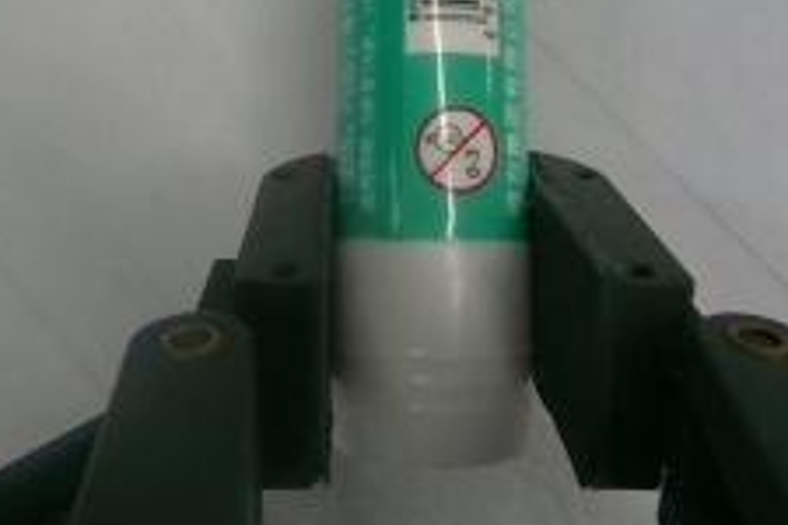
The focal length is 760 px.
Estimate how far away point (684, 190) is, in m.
0.12
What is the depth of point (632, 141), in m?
0.13
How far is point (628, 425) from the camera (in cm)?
6.8
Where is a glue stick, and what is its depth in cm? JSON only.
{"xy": [429, 113], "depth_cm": 7.5}
